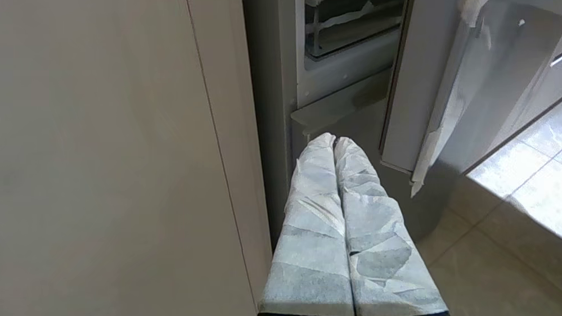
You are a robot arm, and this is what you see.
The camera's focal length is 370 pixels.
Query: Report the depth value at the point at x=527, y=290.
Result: 1.126 m
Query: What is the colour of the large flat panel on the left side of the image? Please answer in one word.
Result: Beige
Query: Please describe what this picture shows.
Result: A gripper with two fingers wrapped in pale, wrinkled material points towards a grey appliance-like unit with an open door, beside a large plain beige panel and above a tiled floor.
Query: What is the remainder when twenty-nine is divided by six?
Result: The remainder is five.
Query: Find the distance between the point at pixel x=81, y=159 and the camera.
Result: 0.430 m
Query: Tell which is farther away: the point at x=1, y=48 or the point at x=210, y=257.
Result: The point at x=210, y=257
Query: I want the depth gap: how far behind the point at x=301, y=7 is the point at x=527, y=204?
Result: 0.914 m
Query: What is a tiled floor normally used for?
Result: It provides a hard, easily cleaned surface to walk on.
